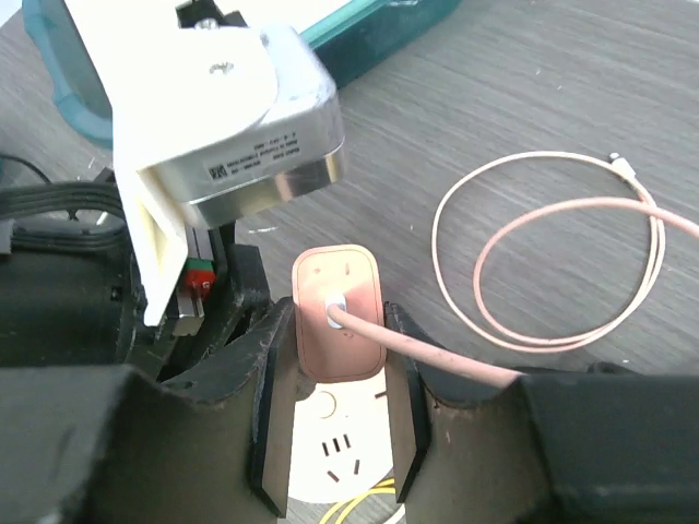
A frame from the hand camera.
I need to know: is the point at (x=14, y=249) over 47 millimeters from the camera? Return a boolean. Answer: true
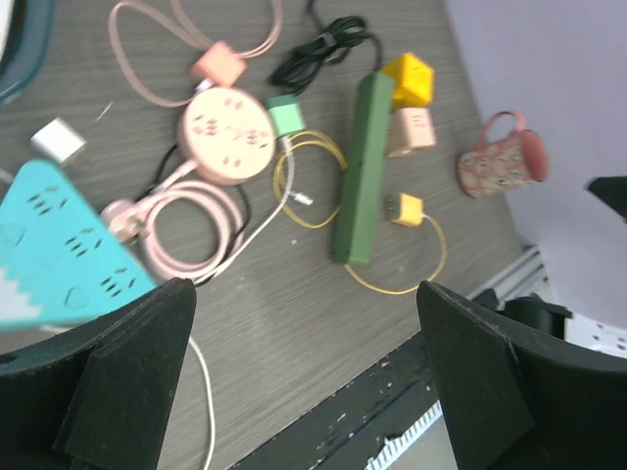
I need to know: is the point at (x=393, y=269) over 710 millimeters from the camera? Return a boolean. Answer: false
